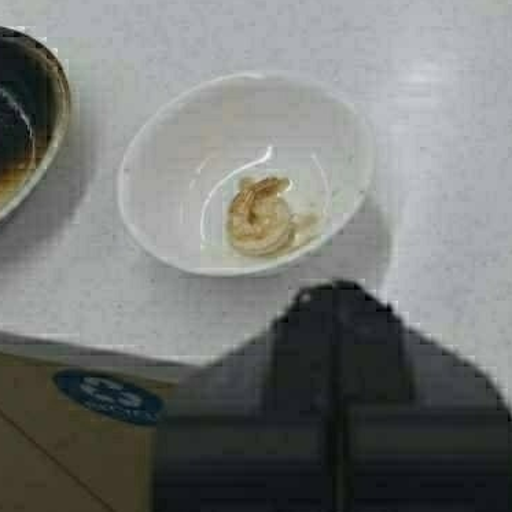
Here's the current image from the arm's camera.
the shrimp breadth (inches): 1.4
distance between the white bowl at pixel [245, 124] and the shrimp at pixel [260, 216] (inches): 2.6
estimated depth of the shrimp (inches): 18.8
